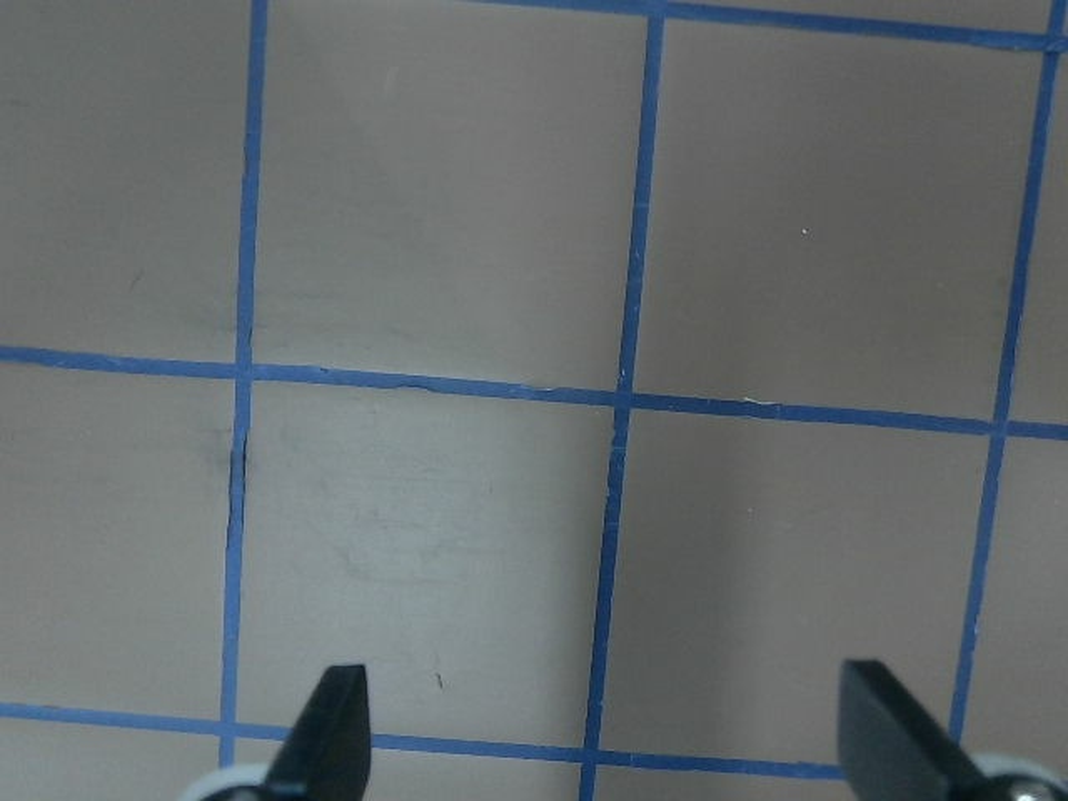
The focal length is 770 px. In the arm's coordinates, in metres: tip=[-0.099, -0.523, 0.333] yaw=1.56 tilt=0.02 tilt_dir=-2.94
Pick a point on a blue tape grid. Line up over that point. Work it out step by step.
Blue tape grid: at (461, 746)
Where the gripper would land: (561, 449)
Error right in the picture ≈ -0.067 m
Error up in the picture ≈ -0.200 m
Picture right, in the arm's axes = (cos(yaw), sin(yaw)) = (cos(1.56), sin(1.56)) = (0.011, 1.000)
Picture up, in the arm's axes = (-sin(yaw), cos(yaw)) = (-1.000, 0.011)
Move = error right × picture right + error up × picture up = -0.067 × (0.011, 1.000) + (-0.200) × (-1.000, 0.011) = (0.199, -0.069) m
New position = tip + move = (-0.099, -0.523) + (0.199, -0.069) = (0.100, -0.592) m
Distance to move = √(0.199² + (-0.069)²) = 0.211 m
Lined up before moving (within 0.02 m)? 0.211 ≥ 0.02, so no
